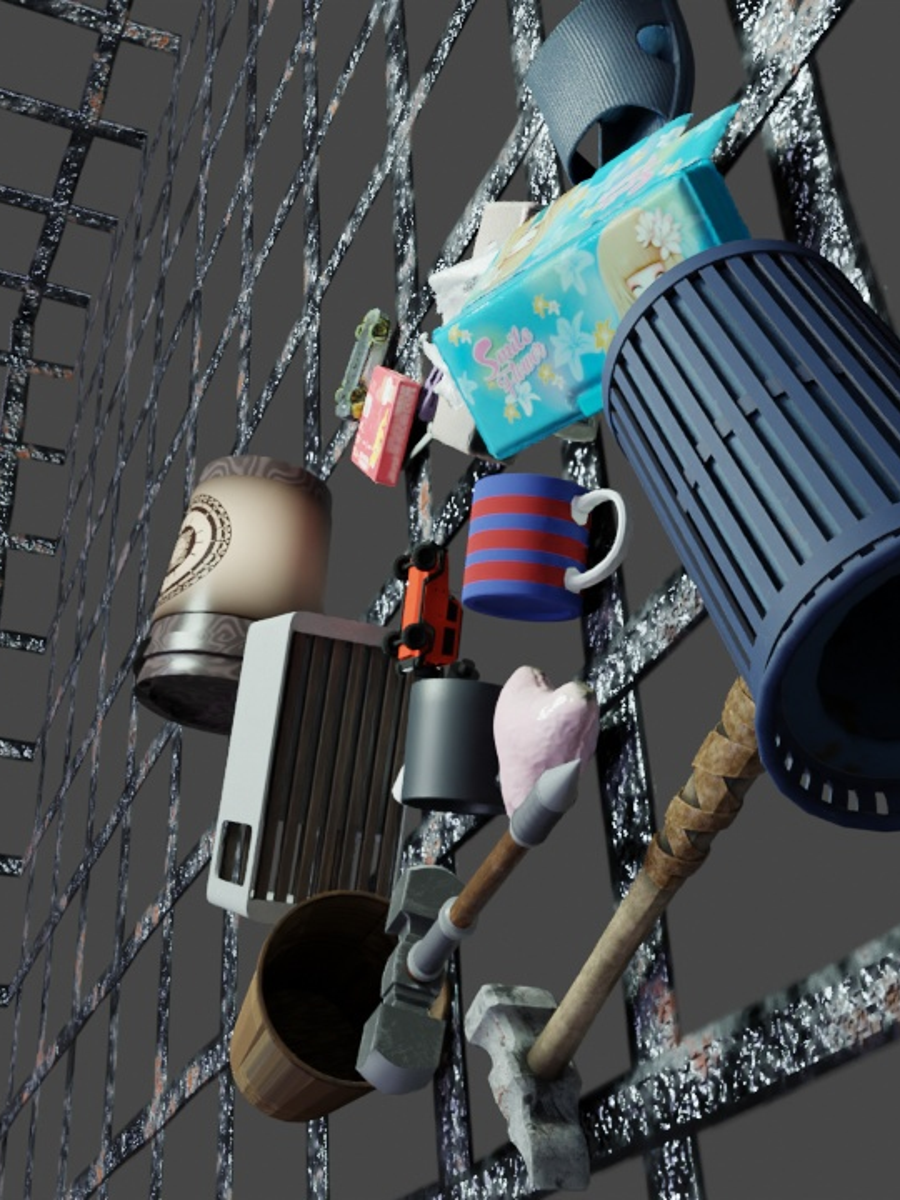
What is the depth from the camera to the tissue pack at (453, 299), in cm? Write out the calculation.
Edges: (491, 202), (450, 448)
Real span parallel to the image plane ≈ 17.9 cm
Apparent span = sqrt((491 - 450)^2 + (448 - 202)^2) = 249 px
Focal length ≈ 1530 px
Distance from the camera = focal length * real span / apparent span = 1530 * 17.9 / 249 = 110.0 cm
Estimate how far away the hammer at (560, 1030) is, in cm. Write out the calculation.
Edges: (741, 680), (527, 1189)
Real span parallel to the image plane ≈ 28.3 cm
Apparent span = sqrt((741 - 527)^2 + (1189 - 680)^2) = 552 px
Distance from the camera = focal length * real span / apparent span = 1530 * 28.3 / 552 = 78.4 cm
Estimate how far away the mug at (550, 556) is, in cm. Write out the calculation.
Edges: (466, 547), (624, 547)
Real span parallel to the image plane ≈ 9.7 cm
Apparent span = 624 - 466 = 158 px
Distance from the camera = focal length * real span / apparent span = 1530 * 9.7 / 158 = 93.9 cm
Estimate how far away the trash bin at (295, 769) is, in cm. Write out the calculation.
Edges: (318, 613), (271, 924)
Real span parallel to the image plane ≈ 24.5 cm
Apparent span = sqrt((318 - 271)^2 + (924 - 613)^2) = 315 px
Distance from the camera = focal length * real span / apparent span = 1530 * 24.5 / 315 = 119.0 cm
